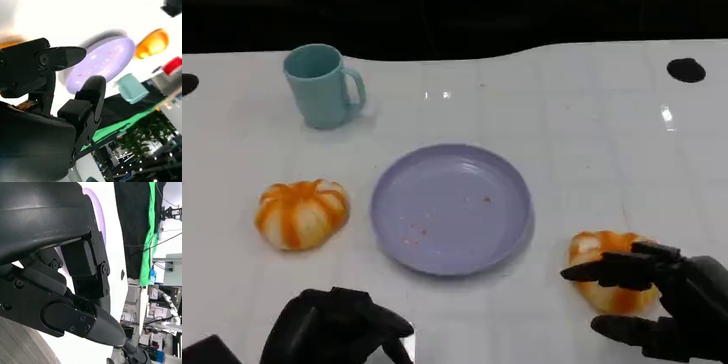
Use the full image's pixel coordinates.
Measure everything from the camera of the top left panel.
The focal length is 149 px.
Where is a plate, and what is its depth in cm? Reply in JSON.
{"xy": [103, 62], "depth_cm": 38.0}
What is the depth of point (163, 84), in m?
2.242
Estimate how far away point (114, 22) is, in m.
0.280
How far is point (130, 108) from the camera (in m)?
1.072
